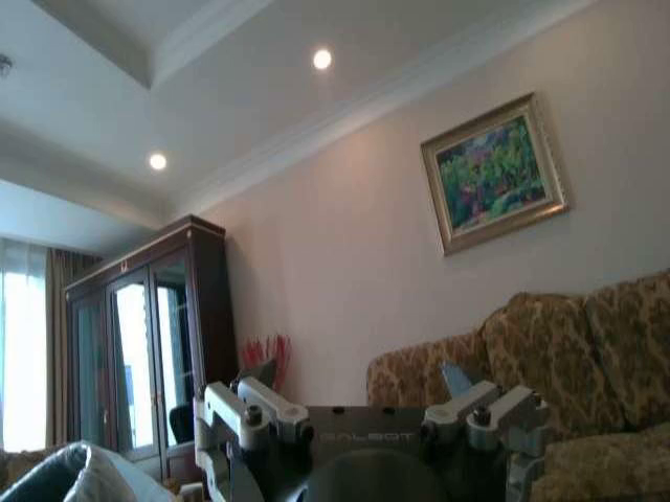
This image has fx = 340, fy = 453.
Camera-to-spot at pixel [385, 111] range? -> about 8.8 ft
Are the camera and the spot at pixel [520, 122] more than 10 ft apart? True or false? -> false
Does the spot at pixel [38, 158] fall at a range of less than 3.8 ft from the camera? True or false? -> false
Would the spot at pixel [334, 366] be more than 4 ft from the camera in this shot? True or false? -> true
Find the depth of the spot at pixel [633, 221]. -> about 6.6 ft
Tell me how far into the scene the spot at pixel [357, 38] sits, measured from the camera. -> about 7.6 ft
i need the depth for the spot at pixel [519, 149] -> about 7.5 ft
